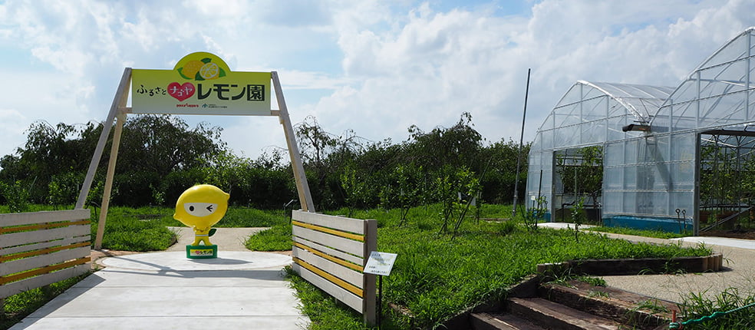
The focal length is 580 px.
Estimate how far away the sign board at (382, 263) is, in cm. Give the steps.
Edges: (366, 261), (393, 265)
Actual size ≈ 24.6 cm
Apparent size = √((393 - 366)² + (265 - 261)²) = 27 px
Depth = focal length · actual size / apparent size = 580 · 24.6 / 27 = 528.4 cm
